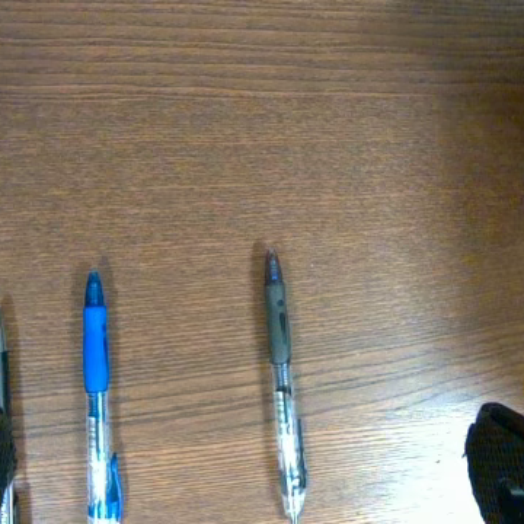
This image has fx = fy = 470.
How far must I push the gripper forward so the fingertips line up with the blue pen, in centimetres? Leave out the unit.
8.5
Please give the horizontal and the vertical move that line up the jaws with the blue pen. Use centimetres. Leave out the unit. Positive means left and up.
[6.9, -13.2]
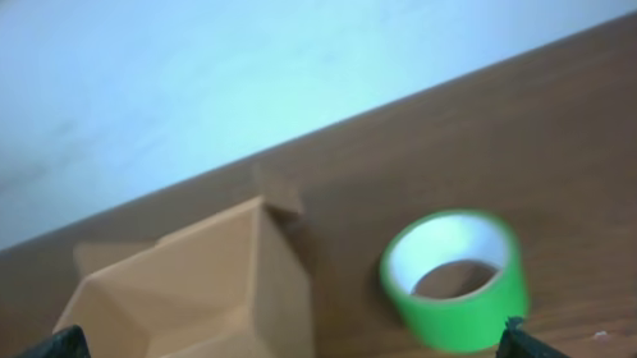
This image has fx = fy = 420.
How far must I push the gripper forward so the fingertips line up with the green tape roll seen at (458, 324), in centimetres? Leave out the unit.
13.3
